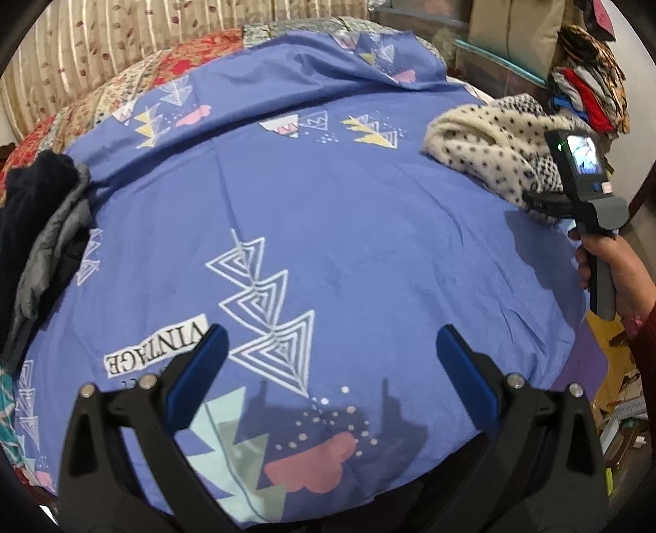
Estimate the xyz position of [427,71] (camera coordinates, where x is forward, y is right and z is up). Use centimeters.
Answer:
(51.1, 27.0, 52.9)

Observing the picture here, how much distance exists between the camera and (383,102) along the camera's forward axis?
500 mm

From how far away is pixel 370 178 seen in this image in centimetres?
37.0

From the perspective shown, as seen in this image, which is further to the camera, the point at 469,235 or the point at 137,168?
the point at 137,168

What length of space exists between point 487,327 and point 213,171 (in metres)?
0.479

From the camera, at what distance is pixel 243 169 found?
1.281 feet

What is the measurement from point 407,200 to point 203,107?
457 mm

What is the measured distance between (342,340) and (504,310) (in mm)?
199

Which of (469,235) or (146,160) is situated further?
(146,160)

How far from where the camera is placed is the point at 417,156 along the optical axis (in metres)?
0.398

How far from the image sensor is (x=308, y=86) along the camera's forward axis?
46.0 centimetres

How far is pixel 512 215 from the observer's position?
31.6 centimetres

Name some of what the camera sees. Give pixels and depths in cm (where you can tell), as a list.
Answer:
- floral quilt (135,82)
- blue patterned sheet (328,230): 31.8 cm

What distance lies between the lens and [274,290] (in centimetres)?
27.5

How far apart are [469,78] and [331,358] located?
936mm

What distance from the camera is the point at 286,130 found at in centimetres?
45.2

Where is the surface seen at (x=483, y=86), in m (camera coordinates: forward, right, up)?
(0.567, 0.508, 0.584)

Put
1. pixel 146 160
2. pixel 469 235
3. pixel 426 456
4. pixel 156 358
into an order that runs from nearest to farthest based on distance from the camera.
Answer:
pixel 426 456 < pixel 156 358 < pixel 469 235 < pixel 146 160
